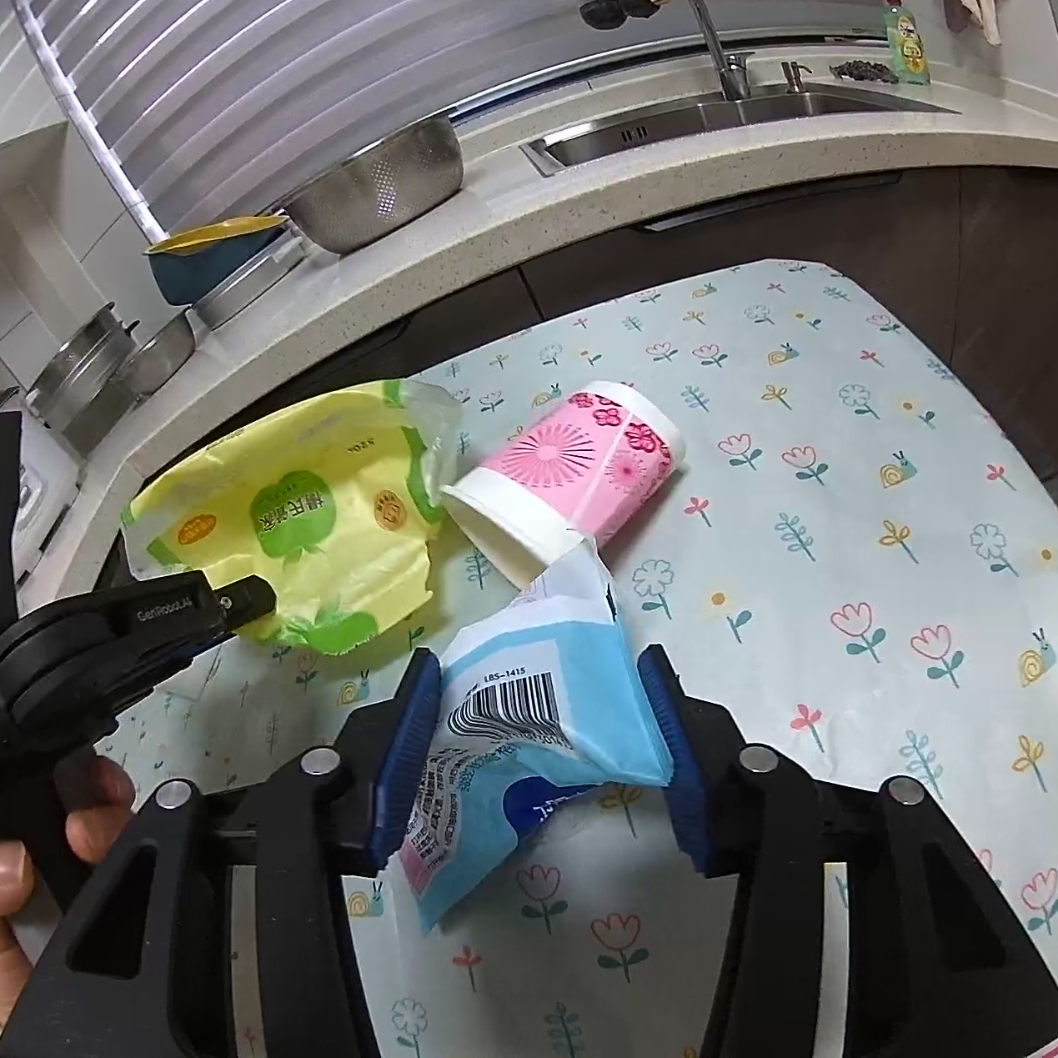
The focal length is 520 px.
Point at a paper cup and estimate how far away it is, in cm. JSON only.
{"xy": [585, 468], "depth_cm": 19.0}
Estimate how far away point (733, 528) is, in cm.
19.5
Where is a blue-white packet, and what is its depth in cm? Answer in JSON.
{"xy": [544, 709], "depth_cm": 10.3}
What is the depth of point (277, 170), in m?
0.725
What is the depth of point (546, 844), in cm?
14.8
